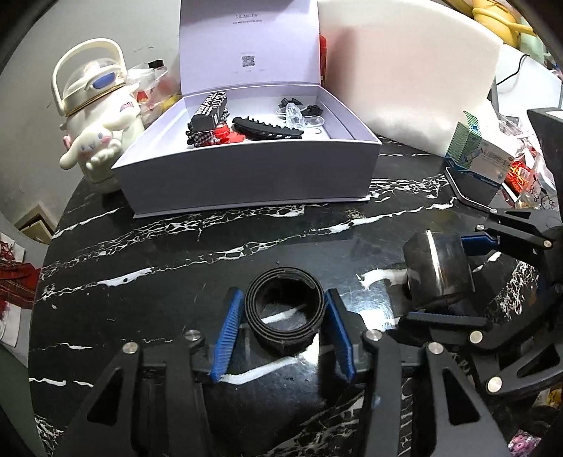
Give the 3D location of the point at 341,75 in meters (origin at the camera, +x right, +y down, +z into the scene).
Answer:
(0.102, -0.262, 0.293)

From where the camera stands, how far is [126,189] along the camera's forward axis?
0.152 meters

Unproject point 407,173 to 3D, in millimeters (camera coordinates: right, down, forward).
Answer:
(151, -68, 225)

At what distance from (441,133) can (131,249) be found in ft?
1.368

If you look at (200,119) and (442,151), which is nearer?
(200,119)

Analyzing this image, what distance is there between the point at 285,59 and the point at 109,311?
1.252ft

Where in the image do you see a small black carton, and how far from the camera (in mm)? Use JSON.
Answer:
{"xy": [210, 111], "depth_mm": 211}

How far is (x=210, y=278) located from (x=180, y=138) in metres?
0.243

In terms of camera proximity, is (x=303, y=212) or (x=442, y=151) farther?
(x=442, y=151)

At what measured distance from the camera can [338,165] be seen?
0.524 ft

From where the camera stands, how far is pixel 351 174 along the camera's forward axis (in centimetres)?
16.7

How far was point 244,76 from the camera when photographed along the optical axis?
0.276 meters

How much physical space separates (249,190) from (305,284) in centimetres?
9.4

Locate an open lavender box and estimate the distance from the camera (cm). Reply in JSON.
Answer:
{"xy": [246, 175], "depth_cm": 16.1}

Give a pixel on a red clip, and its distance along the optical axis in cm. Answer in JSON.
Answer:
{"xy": [225, 134], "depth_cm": 23.8}

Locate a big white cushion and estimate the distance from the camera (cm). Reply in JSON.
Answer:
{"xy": [406, 76], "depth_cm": 21.4}

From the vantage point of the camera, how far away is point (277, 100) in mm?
307

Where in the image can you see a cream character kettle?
[100,115]

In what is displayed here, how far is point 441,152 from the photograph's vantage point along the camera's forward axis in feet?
0.858

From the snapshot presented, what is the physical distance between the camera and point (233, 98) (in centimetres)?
29.7

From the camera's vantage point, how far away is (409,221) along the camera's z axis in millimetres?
172

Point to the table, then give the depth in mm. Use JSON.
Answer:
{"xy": [197, 260], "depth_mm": 148}

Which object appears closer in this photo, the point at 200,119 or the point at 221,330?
the point at 221,330
